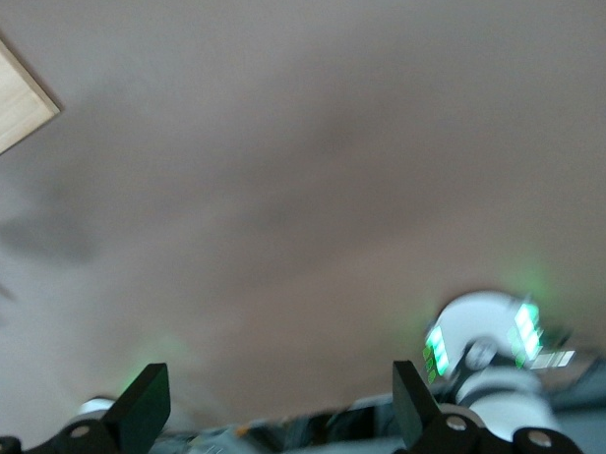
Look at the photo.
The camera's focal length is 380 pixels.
how far away is the spot at 502,326 from the camera in this shot
I need it in millimetres. -> 599 millimetres
distance from camera to the spot at 165,251, in millimetres? -> 722 millimetres
Which is nearer to the camera, would you say: the spot at 142,388 or the spot at 54,151? -> the spot at 142,388
Which sits closer to the camera, the spot at 174,48 or the spot at 377,248, in this frame? -> the spot at 174,48
Say the depth of the spot at 64,258. I need it in millimetres. -> 781 millimetres
How far is the spot at 64,258 from the spot at 502,326, in millimetres? -> 833 millimetres
How far apart, point to point, are the spot at 54,151 and the spot at 174,48, in millimetres? -> 292 millimetres
